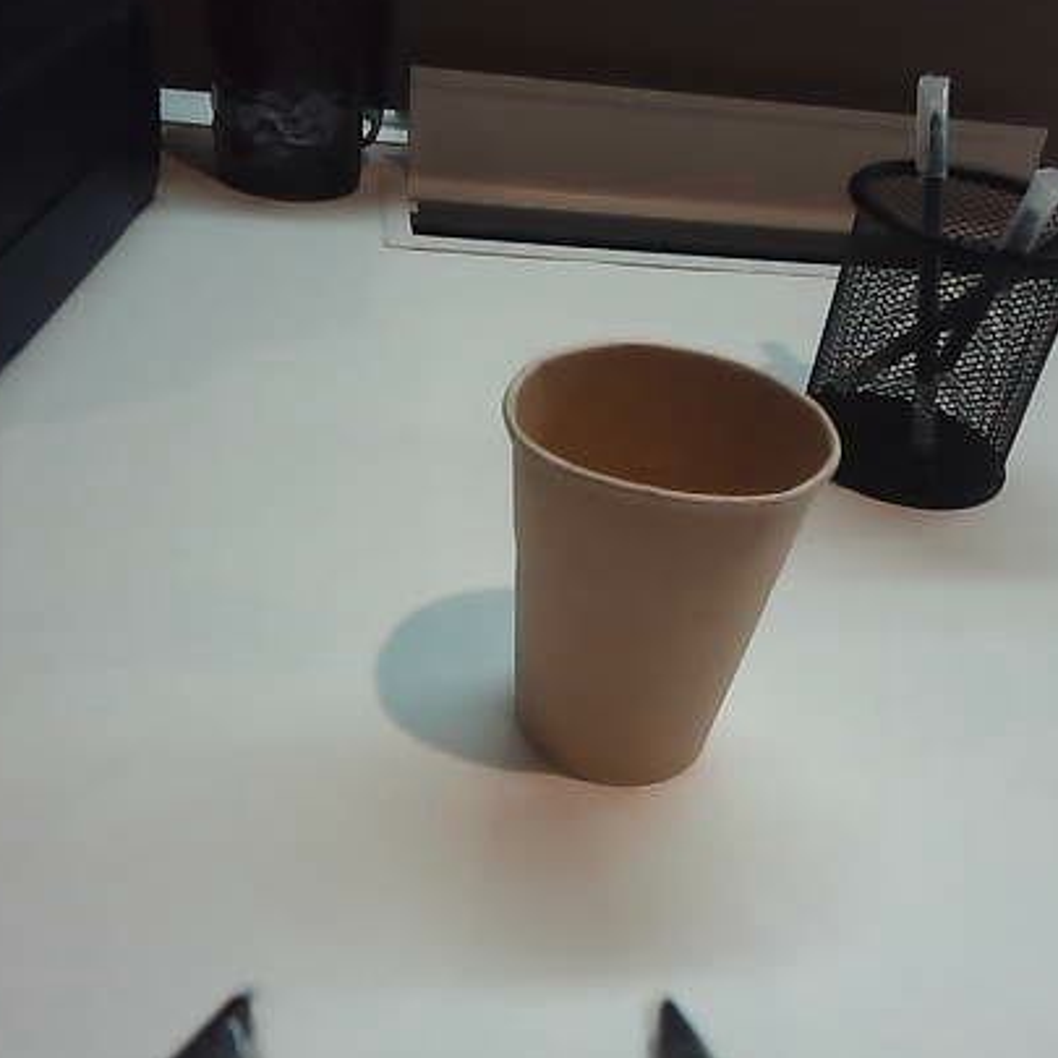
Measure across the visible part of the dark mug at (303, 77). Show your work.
Actual size ≈ 8.5 cm
Edge pixels: (215, 77), (380, 77)
Size in the image = 380 - 215 = 165 px
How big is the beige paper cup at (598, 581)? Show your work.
Actual size ≈ 10.7 cm
Edge pixels: (526, 735), (705, 357)
Size in the image = sqrt((705 - 526)^2 + (735 - 357)^2) = 418 px
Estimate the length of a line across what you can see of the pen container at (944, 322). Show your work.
Actual size ≈ 13.0 cm
Edge pixels: (909, 505), (992, 173)
Size in the image = sqrt((992 - 909)^2 + (505 - 173)^2) = 342 px
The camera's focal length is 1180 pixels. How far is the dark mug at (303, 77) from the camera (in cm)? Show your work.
Distance = focal length * actual size / size in the image = 1180 * 8.5 / 165 = 60.8 cm
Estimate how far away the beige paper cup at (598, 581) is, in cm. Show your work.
Distance = focal length * actual size / size in the image = 1180 * 10.7 / 418 = 30.2 cm
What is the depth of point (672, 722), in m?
0.29
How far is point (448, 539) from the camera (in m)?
0.38
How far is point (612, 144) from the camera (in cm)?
66.0
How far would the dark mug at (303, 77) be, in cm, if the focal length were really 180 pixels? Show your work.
Distance = focal length * actual size / size in the image = 180 * 8.5 / 165 = 9.3 cm
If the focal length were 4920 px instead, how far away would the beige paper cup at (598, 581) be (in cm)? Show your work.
Distance = focal length * actual size / size in the image = 4920 * 10.7 / 418 = 125.9 cm
